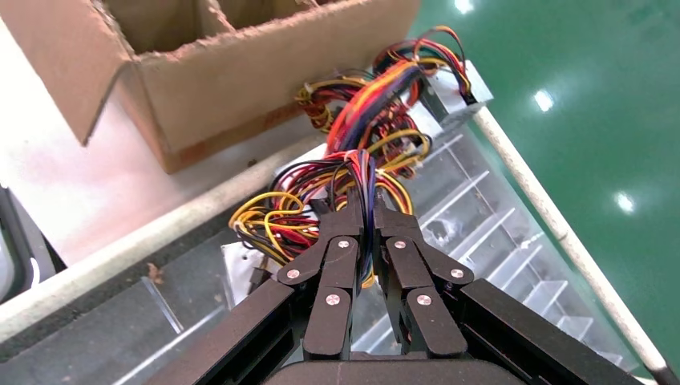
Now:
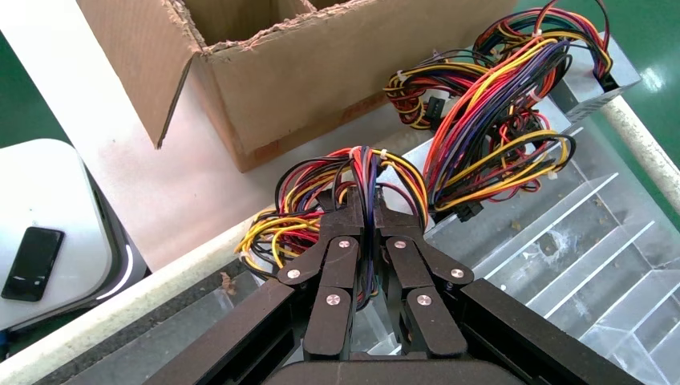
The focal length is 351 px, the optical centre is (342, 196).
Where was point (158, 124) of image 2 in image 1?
[85, 122]
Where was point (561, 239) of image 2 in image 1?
[449, 226]
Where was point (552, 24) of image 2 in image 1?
[426, 52]
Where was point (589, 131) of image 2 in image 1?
[470, 138]
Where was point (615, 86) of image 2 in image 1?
[474, 101]
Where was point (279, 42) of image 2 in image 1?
[203, 56]
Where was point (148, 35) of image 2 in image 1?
[77, 42]
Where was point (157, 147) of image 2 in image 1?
[83, 144]
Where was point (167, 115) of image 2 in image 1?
[96, 113]
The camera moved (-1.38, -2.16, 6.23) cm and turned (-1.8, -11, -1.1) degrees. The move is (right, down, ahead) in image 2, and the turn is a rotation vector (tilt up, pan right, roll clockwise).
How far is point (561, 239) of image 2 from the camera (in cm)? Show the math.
Match in image 1: (449, 226)
Lens distortion: small
With the camera's turn undone = (449, 226) rotated by (1.8, 11, 1.1) degrees = (527, 220)
Parallax in x = 527 − 561 = -34 px
Pixels from centre = 527 − 342 = 185 px
Depth = (focal length × move right − pixels from centre × move ahead) ÷ parallax = (351 × (-1.38) − 185 × 6.23) ÷ (-34) = (-484.38 − 1152.55) ÷ (-34) = -1636.93 ÷ (-34) = 48.1 cm
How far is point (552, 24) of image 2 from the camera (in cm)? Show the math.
Match in image 1: (426, 52)
Lens distortion: small
With the camera's turn undone = (426, 52) rotated by (1.8, 11, 1.1) degrees = (507, 31)
Parallax in x = 507 − 552 = -45 px
Pixels from centre = 507 − 342 = 165 px
Depth = (focal length × move right − pixels from centre × move ahead) ÷ parallax = (351 × (-1.38) − 165 × 6.23) ÷ (-45) = (-484.38 − 1027.95) ÷ (-45) = -1512.33 ÷ (-45) = 33.6 cm
